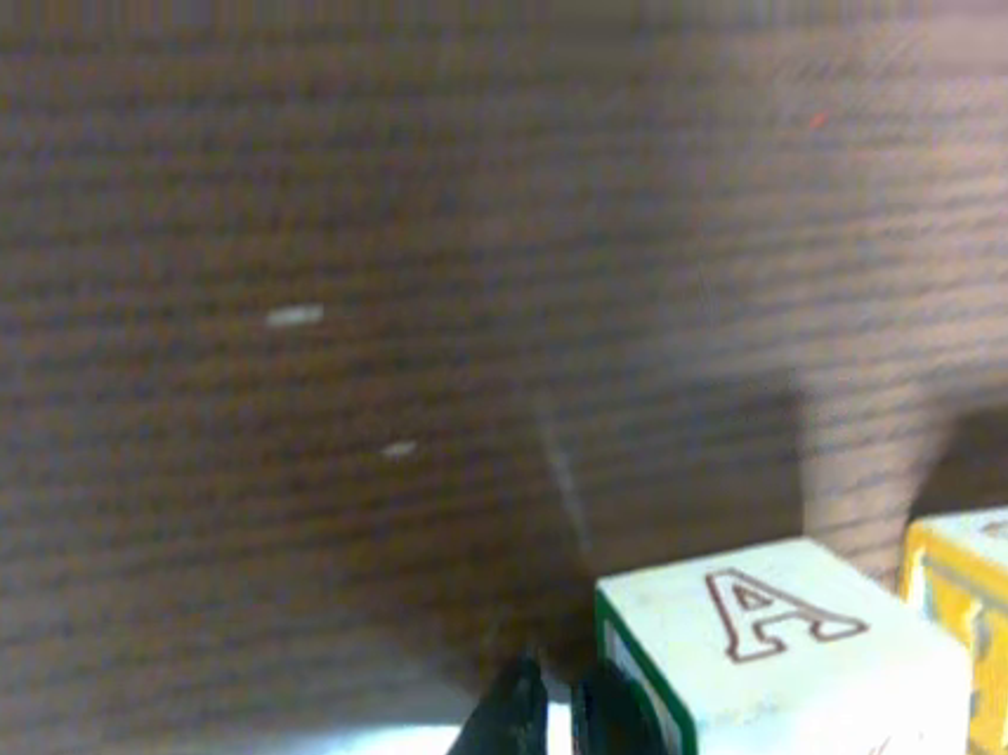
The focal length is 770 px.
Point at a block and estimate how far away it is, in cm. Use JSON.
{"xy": [799, 675], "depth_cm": 7.8}
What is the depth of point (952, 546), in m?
0.100
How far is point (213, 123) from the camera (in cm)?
7.3
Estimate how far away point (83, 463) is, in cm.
7.7
